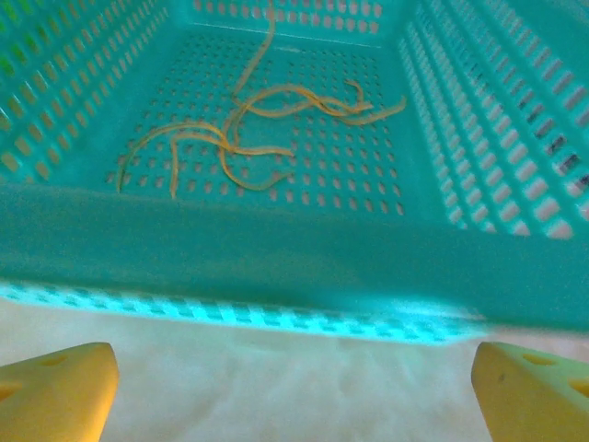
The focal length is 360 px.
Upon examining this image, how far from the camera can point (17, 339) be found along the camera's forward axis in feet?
0.464

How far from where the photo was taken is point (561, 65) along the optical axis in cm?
14.0

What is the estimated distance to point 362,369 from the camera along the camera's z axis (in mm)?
147

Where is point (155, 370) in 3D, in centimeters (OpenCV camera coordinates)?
(-5.4, 5.6, 13.9)

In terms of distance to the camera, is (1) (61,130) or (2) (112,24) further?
(2) (112,24)

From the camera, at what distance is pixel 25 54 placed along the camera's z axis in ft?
0.512

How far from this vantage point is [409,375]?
0.147m

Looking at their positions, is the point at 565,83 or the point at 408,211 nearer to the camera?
the point at 565,83

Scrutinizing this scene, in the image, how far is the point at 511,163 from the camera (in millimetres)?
153

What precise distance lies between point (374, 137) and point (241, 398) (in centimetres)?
17.8

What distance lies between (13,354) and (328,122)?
20.9 cm

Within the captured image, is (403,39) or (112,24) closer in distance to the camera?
(112,24)

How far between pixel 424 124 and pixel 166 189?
16.4 centimetres

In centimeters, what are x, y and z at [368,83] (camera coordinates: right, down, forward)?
(6.0, -11.4, 29.1)

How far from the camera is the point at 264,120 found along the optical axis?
0.795ft

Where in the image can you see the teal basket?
(276,253)

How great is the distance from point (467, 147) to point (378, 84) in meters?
0.130

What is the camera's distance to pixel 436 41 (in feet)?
0.810
